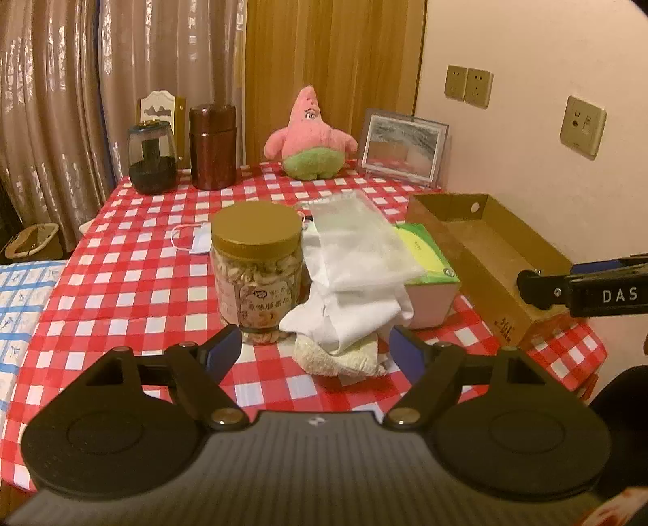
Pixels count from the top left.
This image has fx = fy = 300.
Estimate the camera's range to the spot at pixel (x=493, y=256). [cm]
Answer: 49.1 centimeters
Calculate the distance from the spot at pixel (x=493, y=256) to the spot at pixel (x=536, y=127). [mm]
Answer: 270 millimeters
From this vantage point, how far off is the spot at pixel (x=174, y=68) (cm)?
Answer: 122.1 centimeters
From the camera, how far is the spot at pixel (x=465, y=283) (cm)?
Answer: 40.3 centimeters
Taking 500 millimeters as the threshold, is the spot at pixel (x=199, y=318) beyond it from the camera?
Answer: no
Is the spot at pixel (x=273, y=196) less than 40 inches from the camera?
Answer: yes
